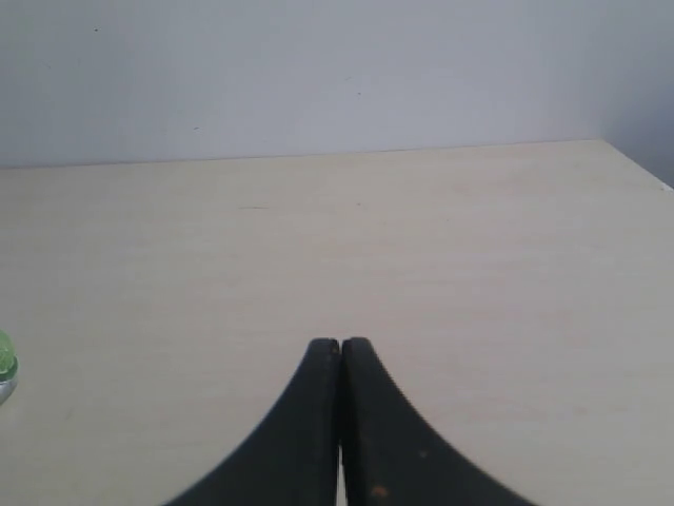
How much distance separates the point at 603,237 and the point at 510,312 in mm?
161

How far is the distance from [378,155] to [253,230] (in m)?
0.23

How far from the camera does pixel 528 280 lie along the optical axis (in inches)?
17.72

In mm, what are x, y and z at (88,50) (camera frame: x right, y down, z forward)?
(-281, -207, 596)

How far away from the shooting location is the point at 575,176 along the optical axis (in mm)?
619

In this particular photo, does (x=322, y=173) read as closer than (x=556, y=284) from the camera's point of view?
No

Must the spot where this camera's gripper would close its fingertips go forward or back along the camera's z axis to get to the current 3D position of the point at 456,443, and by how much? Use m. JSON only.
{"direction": "forward", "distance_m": 0.196}

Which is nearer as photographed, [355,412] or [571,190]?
[355,412]

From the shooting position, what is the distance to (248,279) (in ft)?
1.50

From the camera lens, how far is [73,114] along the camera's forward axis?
25.10 inches

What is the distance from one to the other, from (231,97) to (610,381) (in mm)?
503

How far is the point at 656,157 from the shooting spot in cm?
74.7

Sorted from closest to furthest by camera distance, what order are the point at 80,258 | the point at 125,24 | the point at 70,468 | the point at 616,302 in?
1. the point at 70,468
2. the point at 616,302
3. the point at 80,258
4. the point at 125,24

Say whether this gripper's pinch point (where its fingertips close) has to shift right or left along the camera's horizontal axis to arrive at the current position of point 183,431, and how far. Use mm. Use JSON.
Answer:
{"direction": "left", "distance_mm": 97}

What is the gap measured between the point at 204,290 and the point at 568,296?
30.4 centimetres

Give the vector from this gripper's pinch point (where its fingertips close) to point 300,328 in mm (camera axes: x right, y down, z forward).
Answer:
(-29, 41, 284)

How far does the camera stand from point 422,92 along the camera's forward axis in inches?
25.94

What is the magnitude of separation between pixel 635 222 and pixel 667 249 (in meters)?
0.05

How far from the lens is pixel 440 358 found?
0.38 m

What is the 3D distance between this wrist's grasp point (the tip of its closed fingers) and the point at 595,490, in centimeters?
24.8

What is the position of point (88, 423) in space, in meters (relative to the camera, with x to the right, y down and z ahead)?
(-0.156, 0.121, 0.332)

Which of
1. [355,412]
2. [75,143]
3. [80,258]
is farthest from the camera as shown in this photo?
[75,143]

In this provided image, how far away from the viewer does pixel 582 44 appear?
642 mm

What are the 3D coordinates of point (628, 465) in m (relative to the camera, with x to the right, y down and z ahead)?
(0.169, 0.135, 0.303)

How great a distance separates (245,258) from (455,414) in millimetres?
239

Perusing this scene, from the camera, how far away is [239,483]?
65 mm
